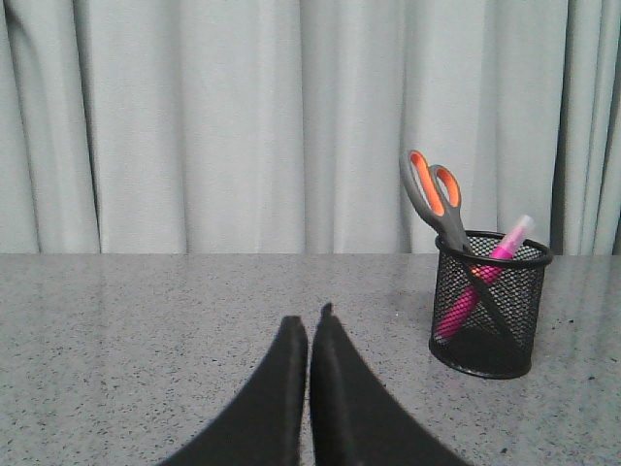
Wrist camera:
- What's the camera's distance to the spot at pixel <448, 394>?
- It's roughly 34.8 centimeters from the lens.
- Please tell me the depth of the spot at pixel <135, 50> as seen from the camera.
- Roughly 56.1 centimeters from the viewpoint.
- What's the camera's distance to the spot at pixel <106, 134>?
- It's roughly 57.5 centimeters from the lens.
